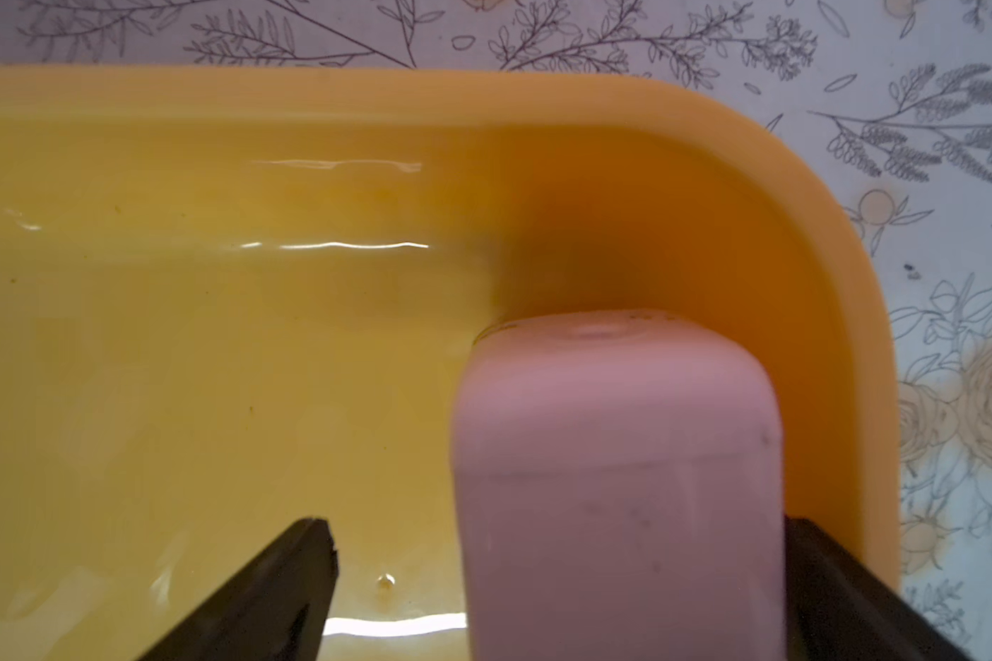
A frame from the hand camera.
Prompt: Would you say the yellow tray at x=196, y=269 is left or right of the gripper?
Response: left

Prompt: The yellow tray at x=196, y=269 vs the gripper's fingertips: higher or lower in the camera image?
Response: higher

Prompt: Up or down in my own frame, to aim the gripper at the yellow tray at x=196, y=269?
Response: up

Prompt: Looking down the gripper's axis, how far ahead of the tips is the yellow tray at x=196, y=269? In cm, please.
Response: about 7 cm

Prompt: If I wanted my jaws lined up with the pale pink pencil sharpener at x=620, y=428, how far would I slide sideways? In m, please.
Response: 0.01 m to the right

